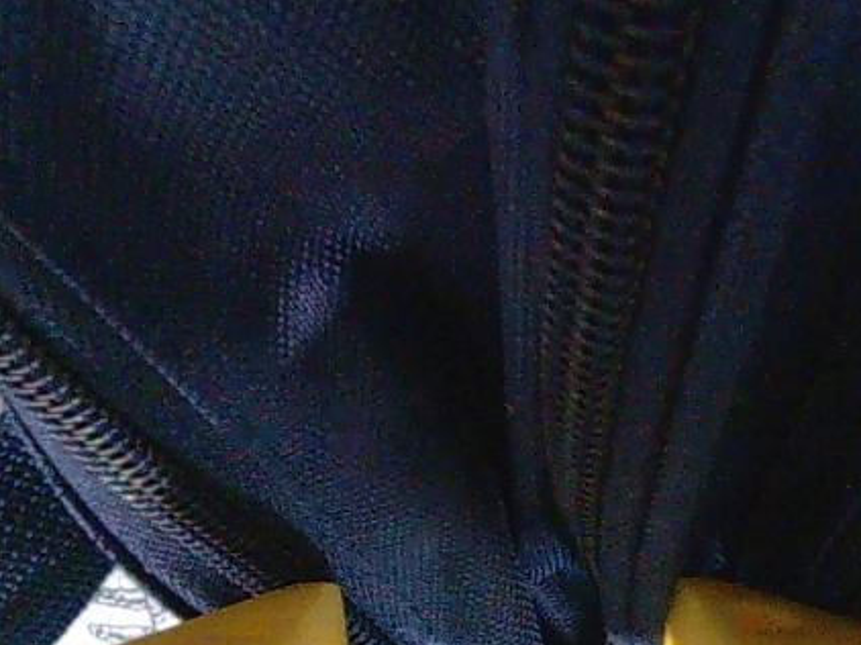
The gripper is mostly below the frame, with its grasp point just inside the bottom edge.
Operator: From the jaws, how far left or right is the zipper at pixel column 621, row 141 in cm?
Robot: 0.8 to the right
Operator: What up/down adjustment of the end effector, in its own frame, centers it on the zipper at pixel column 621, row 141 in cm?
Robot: 5.8 up
